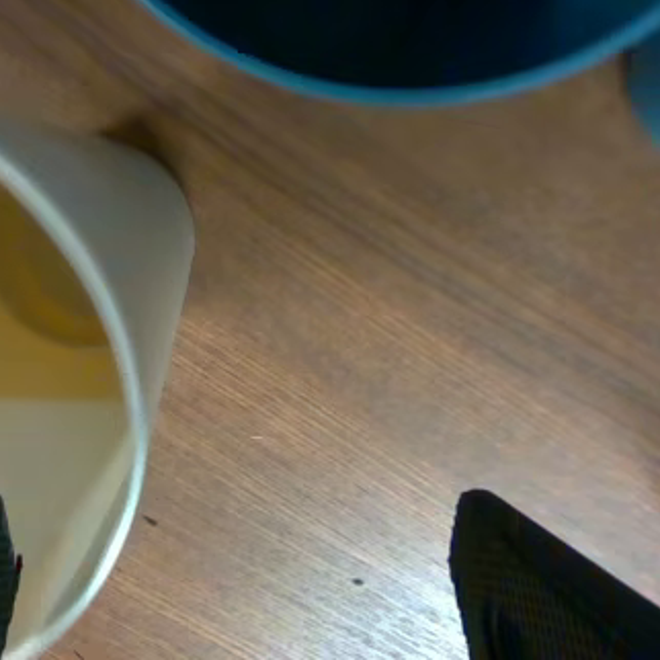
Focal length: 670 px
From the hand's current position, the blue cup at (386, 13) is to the right.
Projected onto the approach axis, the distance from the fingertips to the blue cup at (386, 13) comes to 18 centimeters.
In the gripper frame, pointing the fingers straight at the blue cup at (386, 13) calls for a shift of 5 centimeters right and 6 centimeters up.
